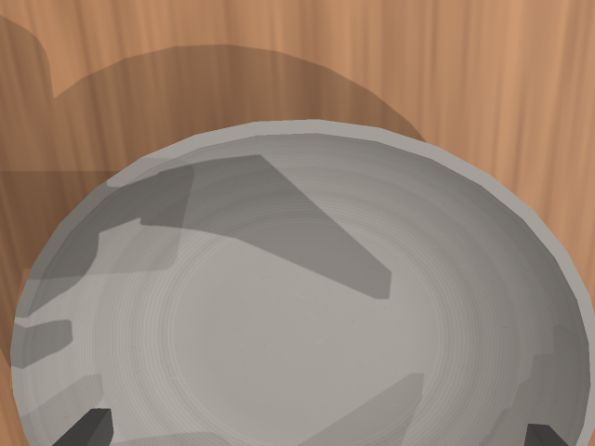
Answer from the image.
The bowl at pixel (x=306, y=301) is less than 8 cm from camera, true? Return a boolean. false
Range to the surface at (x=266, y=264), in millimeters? It's 164 mm away.
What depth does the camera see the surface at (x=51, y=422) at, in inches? Somewhere near 6.1 in.
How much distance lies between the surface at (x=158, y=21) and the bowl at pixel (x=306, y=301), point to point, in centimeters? Around 8.9 cm.
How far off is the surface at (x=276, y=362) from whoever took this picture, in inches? Estimated at 7.0 in.
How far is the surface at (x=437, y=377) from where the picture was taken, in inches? 6.9 in, roughly.
